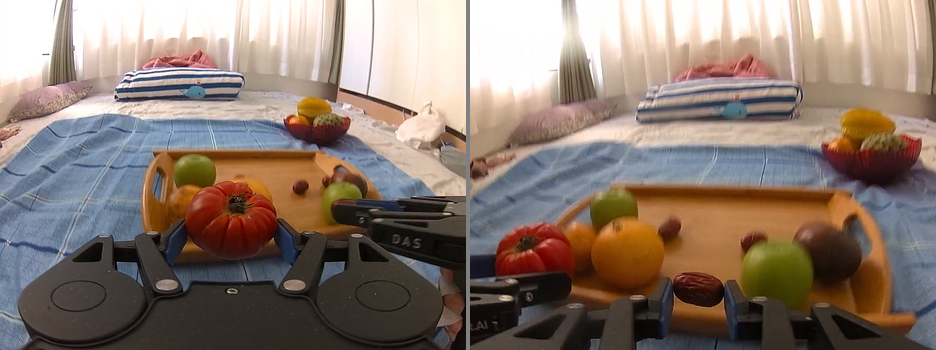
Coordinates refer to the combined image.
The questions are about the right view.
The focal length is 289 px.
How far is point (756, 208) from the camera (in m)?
0.383
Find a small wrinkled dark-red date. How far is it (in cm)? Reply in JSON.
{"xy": [698, 289], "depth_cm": 13.8}
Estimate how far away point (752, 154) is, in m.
0.613
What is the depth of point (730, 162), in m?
0.588
